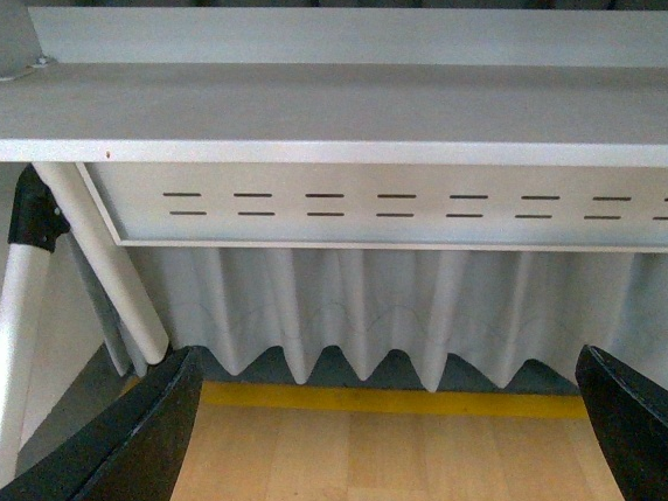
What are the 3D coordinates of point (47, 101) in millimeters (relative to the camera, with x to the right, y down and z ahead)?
(-278, -145, 453)

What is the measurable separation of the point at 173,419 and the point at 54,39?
574 mm

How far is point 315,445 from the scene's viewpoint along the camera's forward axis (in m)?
0.75

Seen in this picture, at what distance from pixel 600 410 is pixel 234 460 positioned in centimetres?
73.6

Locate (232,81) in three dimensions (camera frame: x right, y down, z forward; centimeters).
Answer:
(-10.5, -17.7, 48.7)

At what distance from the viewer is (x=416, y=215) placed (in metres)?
0.57

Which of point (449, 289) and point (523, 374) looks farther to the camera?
point (523, 374)

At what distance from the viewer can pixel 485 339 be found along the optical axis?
0.76m

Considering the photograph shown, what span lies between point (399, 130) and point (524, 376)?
0.60 meters

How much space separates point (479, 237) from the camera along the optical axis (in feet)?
1.94

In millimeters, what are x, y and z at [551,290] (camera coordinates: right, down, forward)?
(337, 61, 713)

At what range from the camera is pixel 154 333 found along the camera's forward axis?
671 mm

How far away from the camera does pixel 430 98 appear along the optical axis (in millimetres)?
451

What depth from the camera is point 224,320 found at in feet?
2.37

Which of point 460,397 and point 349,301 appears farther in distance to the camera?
point 460,397

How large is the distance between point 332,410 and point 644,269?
53.9 cm

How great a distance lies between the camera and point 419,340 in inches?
28.93

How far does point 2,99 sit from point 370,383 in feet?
2.18

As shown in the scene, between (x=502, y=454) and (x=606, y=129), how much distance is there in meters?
0.54

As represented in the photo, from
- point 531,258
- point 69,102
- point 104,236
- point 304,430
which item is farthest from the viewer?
point 304,430

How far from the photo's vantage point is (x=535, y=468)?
70.4cm

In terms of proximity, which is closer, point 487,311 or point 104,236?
point 104,236

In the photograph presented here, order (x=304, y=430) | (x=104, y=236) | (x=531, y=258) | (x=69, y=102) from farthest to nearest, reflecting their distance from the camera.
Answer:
(x=304, y=430), (x=531, y=258), (x=104, y=236), (x=69, y=102)
